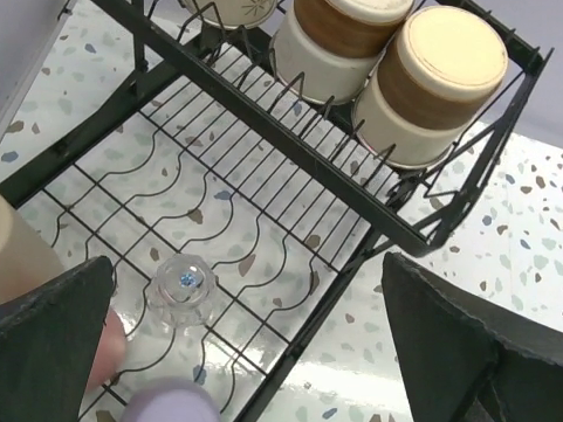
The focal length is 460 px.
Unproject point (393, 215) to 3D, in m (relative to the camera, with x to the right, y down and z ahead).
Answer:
(0.061, 0.002, 0.249)

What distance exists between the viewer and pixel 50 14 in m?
0.546

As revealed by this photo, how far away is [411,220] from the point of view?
55.0 centimetres

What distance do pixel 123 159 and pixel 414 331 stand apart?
0.424 meters

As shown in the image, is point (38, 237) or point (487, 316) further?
point (38, 237)

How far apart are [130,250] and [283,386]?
0.198 meters

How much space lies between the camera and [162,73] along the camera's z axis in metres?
0.474

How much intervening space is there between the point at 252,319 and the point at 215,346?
0.142ft

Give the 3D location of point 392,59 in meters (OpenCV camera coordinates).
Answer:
(0.066, -0.090, 0.265)

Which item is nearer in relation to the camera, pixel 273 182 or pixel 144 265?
pixel 144 265

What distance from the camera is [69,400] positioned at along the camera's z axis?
0.116 meters

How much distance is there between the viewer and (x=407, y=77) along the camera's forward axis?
0.259 meters

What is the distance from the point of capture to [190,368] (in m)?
0.426

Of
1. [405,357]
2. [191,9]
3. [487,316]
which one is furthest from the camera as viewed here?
[191,9]

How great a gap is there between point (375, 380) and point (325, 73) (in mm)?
321

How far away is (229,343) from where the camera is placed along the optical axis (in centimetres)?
43.8

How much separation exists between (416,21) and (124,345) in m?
0.324

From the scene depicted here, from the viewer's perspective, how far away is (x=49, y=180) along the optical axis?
425mm

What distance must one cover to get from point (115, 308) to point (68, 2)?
0.392 m

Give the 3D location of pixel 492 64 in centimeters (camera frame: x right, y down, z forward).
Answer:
(12.0, -8.4, 25.7)

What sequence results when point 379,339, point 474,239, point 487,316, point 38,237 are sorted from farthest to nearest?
point 474,239, point 379,339, point 38,237, point 487,316

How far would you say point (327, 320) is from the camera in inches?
18.80

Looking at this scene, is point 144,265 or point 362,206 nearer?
point 362,206
